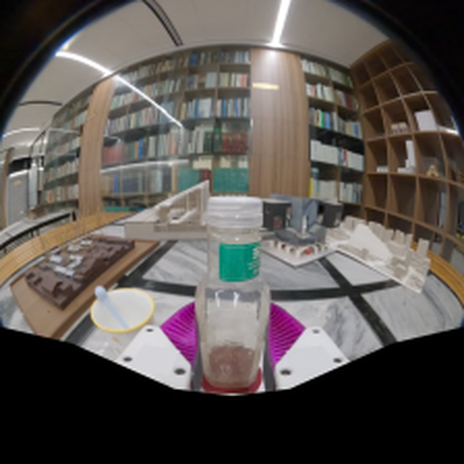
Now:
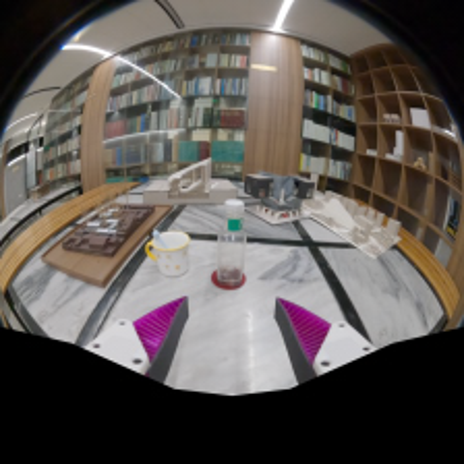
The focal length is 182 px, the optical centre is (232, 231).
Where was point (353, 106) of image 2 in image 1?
[358, 122]
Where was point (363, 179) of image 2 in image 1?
[375, 200]
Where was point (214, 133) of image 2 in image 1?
[216, 160]
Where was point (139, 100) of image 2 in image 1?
[137, 124]
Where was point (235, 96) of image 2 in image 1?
[237, 118]
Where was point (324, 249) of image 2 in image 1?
[369, 296]
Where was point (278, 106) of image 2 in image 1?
[283, 128]
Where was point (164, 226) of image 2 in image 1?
[143, 269]
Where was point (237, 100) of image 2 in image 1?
[239, 123]
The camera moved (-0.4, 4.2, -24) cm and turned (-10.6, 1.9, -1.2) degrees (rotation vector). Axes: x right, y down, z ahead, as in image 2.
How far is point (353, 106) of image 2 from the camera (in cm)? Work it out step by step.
In image 1: (358, 122)
Lens distortion: too large to triangulate
Depth by eye ≈ 176.7 cm
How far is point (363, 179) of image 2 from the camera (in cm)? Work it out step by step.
In image 1: (375, 200)
Lens distortion: too large to triangulate
Depth by eye ≈ 224.0 cm
